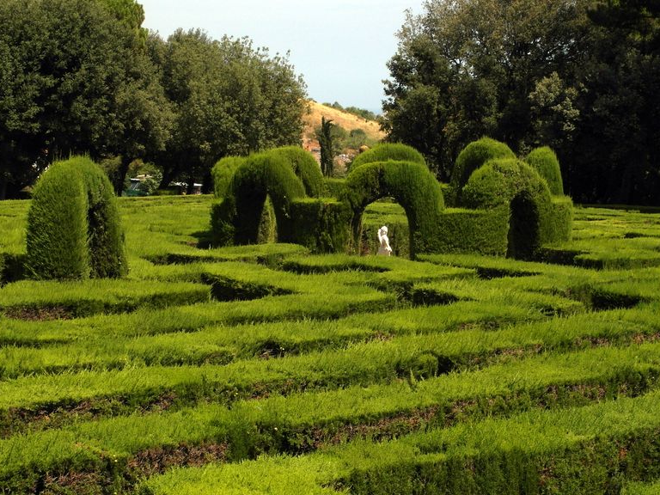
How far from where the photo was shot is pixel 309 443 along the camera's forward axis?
20.1 feet

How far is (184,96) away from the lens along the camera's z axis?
60.0 metres

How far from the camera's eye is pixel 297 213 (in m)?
17.2

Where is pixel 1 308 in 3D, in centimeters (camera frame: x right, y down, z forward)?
(-377, 70, 988)

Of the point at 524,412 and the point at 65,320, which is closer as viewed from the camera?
the point at 524,412

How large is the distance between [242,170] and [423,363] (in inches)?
445

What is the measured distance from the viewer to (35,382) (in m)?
6.84

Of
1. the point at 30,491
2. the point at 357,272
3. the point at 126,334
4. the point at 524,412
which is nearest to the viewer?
the point at 30,491

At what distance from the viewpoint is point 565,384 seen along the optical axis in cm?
721

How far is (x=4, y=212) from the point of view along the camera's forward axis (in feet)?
88.1

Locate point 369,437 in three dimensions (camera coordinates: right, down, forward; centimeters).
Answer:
(28, 138, 613)

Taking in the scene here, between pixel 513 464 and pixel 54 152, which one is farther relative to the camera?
pixel 54 152

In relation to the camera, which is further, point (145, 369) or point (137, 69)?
point (137, 69)

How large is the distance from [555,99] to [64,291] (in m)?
35.4

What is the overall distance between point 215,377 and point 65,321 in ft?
9.71

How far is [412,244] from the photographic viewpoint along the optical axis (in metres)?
16.0

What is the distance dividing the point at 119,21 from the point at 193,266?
41.7 m

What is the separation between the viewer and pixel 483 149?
65.4 ft

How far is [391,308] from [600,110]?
1236 inches

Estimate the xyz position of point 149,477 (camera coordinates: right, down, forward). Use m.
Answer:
(-1.17, 1.49, 5.53)

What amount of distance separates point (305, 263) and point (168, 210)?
57.7 ft

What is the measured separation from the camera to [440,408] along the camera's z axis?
21.7 feet

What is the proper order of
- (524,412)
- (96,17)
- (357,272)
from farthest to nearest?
1. (96,17)
2. (357,272)
3. (524,412)
